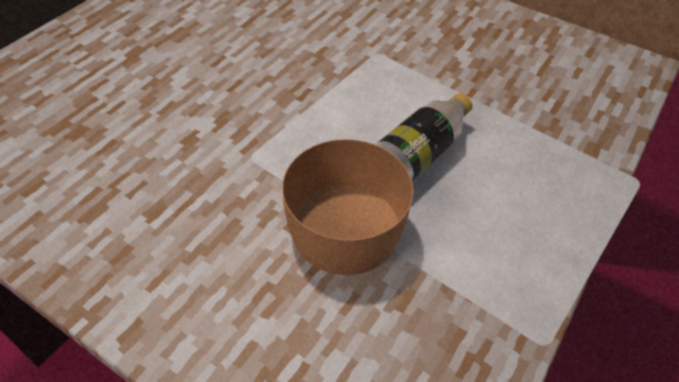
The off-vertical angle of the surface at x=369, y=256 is 5°.
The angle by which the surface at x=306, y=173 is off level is 86°.
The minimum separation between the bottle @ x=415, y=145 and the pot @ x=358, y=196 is 10 millimetres.
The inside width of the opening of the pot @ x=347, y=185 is 136 millimetres.
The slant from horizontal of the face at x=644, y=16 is 90°.
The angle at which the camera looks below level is 51°.
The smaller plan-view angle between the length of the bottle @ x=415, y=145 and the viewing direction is 40°.
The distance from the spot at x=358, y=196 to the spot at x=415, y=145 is 91 millimetres.
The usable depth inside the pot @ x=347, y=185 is 72 millimetres.
